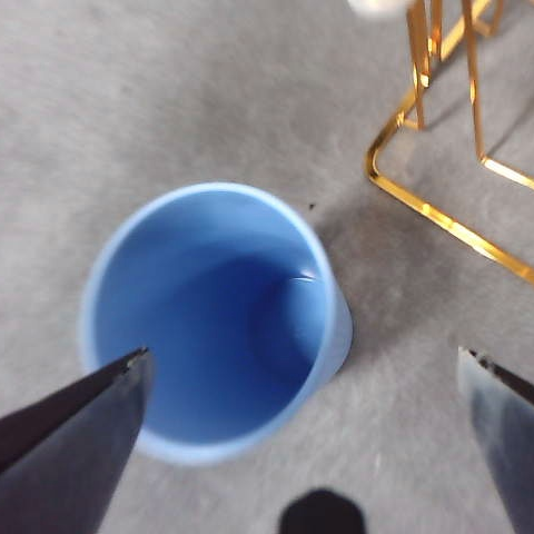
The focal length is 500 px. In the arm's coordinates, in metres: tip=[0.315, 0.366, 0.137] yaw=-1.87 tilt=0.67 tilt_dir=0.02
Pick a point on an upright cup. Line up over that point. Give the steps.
Upright cup: at (211, 322)
Going straight down, the gripper lands at: (321, 364)
Offset right in the image ≈ -0.064 m
Offset up in the image ≈ 0.023 m
Image right, in the arm's axes = (cos(yaw), sin(yaw)) = (cos(-1.87), sin(-1.87)) = (-0.295, -0.956)
Image up, in the arm's axes = (-sin(yaw), cos(yaw)) = (0.956, -0.295)
Move = offset right × image right + offset up × image up = -0.064 × (-0.295, -0.956) + 0.023 × (0.956, -0.295) = (0.041, 0.054) m
Goal = tip + move = (0.315, 0.366) + (0.041, 0.054) = (0.356, 0.420) m
Distance to move = √(0.041² + 0.054²) = 0.068 m
Lined up to begin with (within 0.02 m)? 0.068 ≥ 0.02, so no
